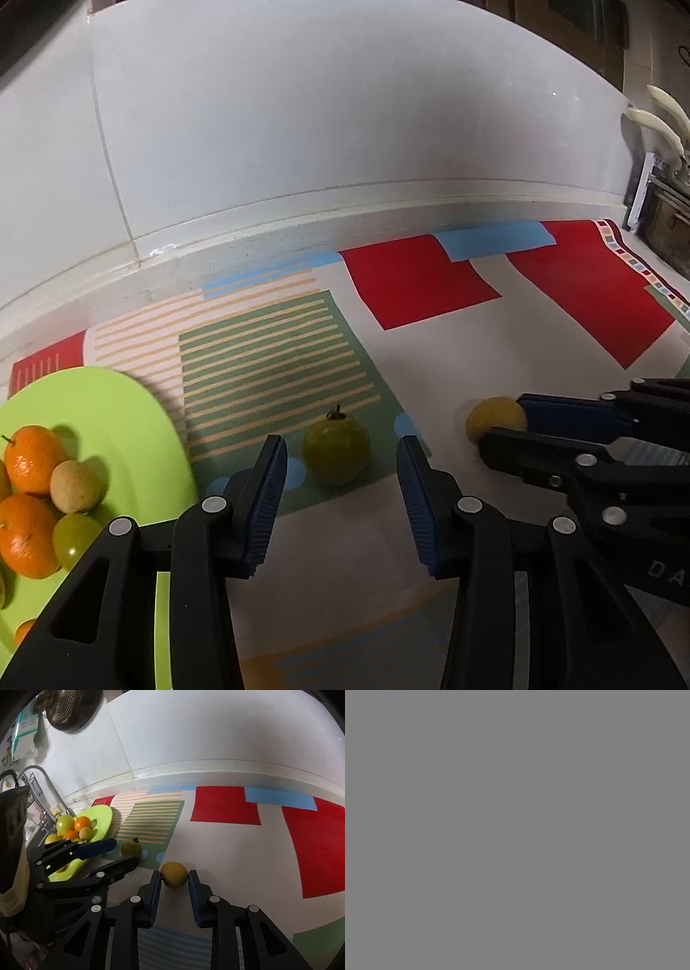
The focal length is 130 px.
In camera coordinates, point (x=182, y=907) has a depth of 11 cm.
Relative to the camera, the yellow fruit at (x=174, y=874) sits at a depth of 11 cm.
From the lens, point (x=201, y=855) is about 15 cm away.
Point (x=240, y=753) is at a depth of 17 cm.
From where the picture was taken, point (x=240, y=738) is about 15 cm away.
